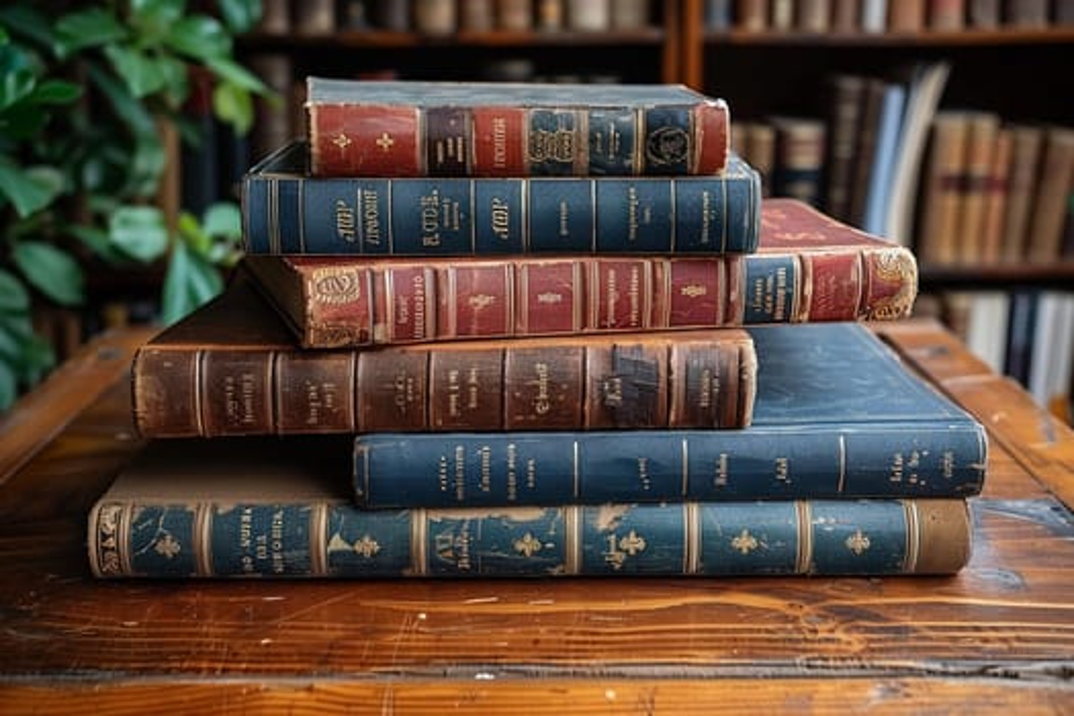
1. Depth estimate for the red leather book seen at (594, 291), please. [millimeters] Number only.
725
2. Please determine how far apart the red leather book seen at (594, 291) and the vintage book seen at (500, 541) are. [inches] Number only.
3.6
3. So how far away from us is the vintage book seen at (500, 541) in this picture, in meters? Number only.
0.718
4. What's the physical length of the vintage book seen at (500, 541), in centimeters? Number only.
29.7
